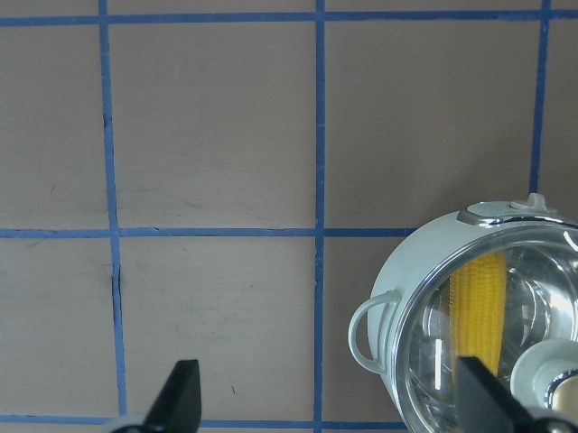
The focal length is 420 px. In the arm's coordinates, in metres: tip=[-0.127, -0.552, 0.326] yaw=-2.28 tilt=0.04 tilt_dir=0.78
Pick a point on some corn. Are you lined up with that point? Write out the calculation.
Corn: at (479, 283)
Spot straight below the gripper: (312, 238)
Offset right in the picture ≈ 0.153 m
Offset up in the picture ≈ -0.029 m
Picture right, in the arm's axes = (cos(yaw), sin(yaw)) = (cos(-2.28), sin(-2.28)) = (-0.651, -0.759)
Picture up, in the arm's axes = (-sin(yaw), cos(yaw)) = (0.759, -0.651)
Move = offset right × picture right + offset up × picture up = 0.153 × (-0.651, -0.759) + (-0.029) × (0.759, -0.651) = (-0.122, -0.097) m
Target = tip + move = (-0.127, -0.552) + (-0.122, -0.097) = (-0.249, -0.649) m
Length of the move = √((-0.122)² + (-0.097)²) = 0.156 m
Lined up (within 0.02 m)? 0.156 ≥ 0.02, so no
